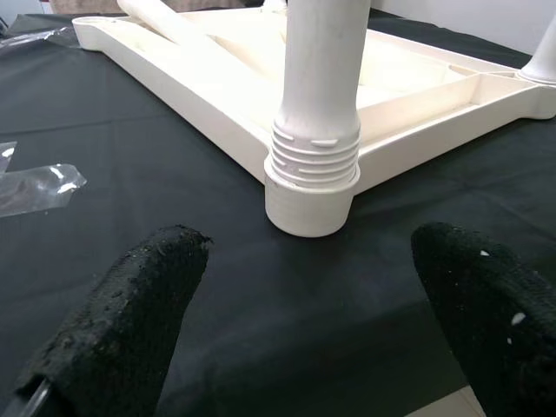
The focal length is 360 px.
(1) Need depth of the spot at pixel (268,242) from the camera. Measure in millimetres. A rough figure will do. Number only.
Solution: 213
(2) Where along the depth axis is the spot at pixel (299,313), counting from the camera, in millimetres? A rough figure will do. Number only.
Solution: 181
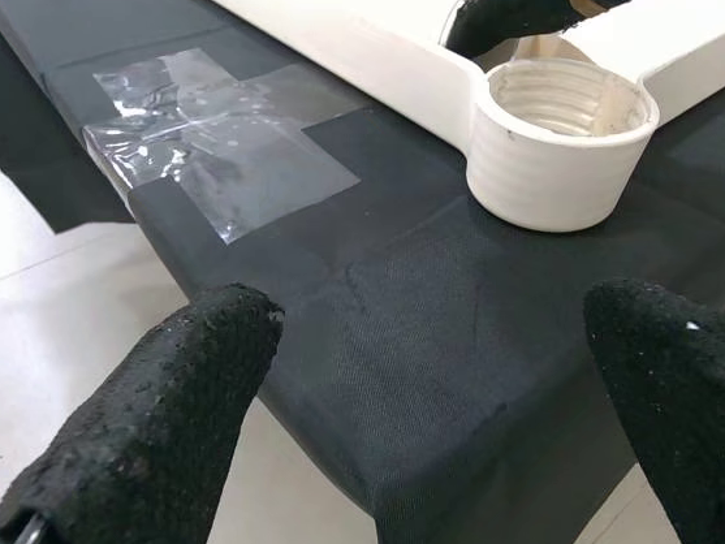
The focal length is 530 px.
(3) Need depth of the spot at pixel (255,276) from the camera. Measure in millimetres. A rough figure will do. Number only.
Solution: 182
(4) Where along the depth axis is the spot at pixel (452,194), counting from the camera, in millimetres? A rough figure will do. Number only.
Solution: 215
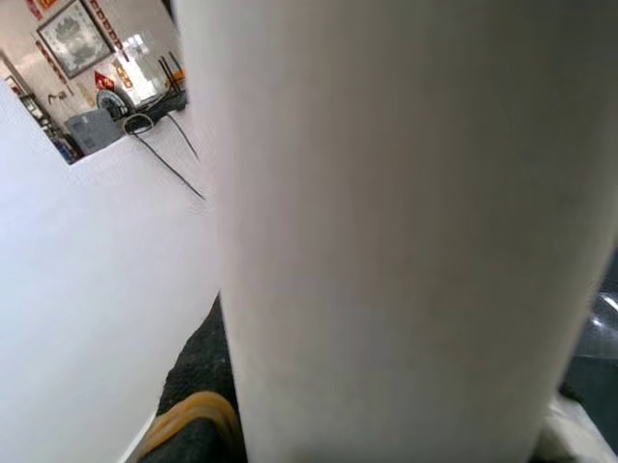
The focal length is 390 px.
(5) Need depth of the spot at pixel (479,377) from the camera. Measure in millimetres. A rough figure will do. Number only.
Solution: 57
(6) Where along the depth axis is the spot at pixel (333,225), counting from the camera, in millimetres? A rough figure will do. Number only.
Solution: 53
